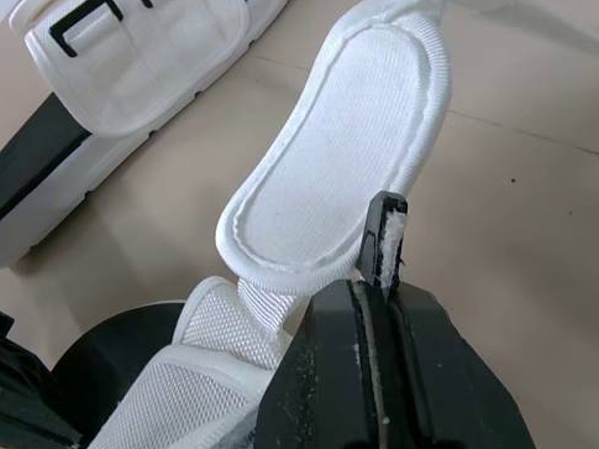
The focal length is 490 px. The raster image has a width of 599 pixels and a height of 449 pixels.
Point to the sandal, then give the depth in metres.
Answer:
(138,443), 0.131 metres

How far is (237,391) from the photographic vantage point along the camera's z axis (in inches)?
4.76

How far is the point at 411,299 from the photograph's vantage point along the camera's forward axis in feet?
0.25

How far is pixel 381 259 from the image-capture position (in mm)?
87

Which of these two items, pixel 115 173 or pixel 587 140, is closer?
pixel 587 140

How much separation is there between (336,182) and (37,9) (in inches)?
10.91

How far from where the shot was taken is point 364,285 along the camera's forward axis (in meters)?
0.09

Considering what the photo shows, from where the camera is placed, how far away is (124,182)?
0.28 meters

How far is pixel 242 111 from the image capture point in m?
0.26

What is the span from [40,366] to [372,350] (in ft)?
0.54

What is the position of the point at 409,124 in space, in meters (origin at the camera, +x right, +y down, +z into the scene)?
(0.027, -0.024, 0.118)

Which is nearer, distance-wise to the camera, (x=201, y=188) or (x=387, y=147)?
(x=387, y=147)

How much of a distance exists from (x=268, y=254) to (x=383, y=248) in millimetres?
40

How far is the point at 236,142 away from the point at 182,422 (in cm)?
15.4

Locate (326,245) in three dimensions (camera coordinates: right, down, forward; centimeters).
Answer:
(0.6, 0.5, 11.2)

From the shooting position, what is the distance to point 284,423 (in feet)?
0.19

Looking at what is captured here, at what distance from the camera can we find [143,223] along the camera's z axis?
0.26m

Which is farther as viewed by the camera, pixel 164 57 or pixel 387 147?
pixel 164 57
